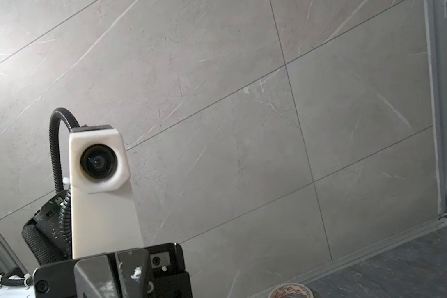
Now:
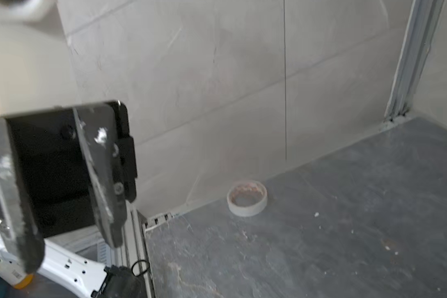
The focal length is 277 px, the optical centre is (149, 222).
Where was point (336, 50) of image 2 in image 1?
[362, 154]
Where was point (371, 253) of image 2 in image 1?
out of view
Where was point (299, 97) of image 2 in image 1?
[332, 198]
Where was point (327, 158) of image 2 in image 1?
[379, 257]
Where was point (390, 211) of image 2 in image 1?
out of view
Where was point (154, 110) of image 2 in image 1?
[185, 215]
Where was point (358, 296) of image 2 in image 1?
out of view
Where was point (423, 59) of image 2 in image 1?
out of view
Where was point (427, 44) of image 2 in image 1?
out of view
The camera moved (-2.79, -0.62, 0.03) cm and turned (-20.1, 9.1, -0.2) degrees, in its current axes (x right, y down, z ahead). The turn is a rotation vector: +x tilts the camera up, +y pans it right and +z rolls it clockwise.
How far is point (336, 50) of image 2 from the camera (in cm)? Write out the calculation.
In image 1: (362, 154)
Lens distortion: small, but non-square pixels can throw off triangulation
Depth by eye ~ 61.4 cm
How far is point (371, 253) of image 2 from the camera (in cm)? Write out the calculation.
In image 1: out of view, so can't triangulate
Depth by eye ~ 49.6 cm
